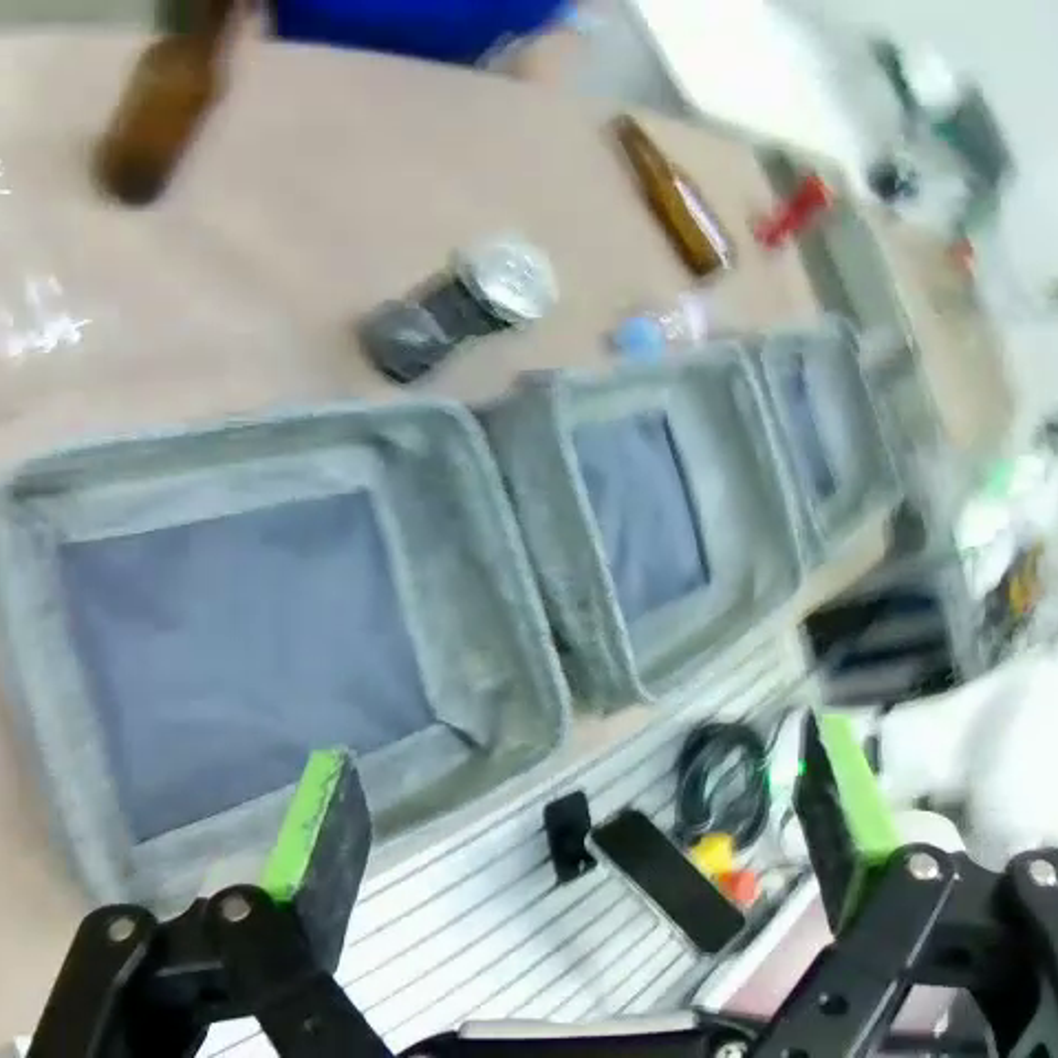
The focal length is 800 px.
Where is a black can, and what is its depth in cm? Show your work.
Pixel: (459, 307)
Opposite edges: (438, 271), (471, 338)
Size in pixels = sqrt((471 - 438)**2 + (338 - 271)**2) = 75 px
Physical size ~ 4.6 cm
Depth = focal length * physical size / size in pixels = 800 * 4.6 / 75 = 49.1 cm
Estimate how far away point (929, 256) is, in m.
1.746
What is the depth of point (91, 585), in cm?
39.0
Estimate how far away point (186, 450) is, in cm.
38.8
